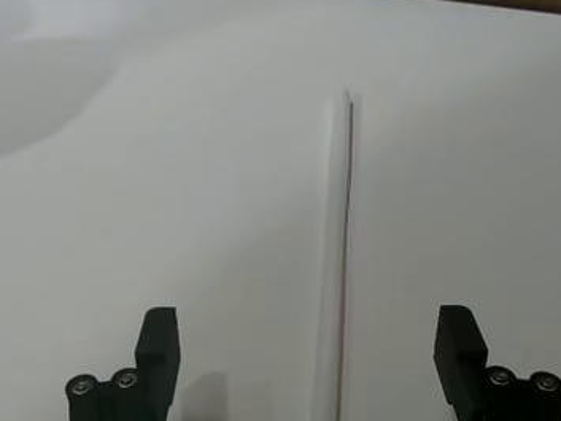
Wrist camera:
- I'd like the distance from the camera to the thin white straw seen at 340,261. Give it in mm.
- 229 mm or so.
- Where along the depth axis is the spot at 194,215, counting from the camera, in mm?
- Roughly 243 mm.
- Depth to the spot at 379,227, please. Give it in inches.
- Looks like 9.5 in.
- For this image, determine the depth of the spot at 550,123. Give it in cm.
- I'd estimate 28.9 cm.
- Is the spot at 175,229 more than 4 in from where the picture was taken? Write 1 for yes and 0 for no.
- 1
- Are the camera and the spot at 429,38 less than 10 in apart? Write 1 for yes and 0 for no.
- 0
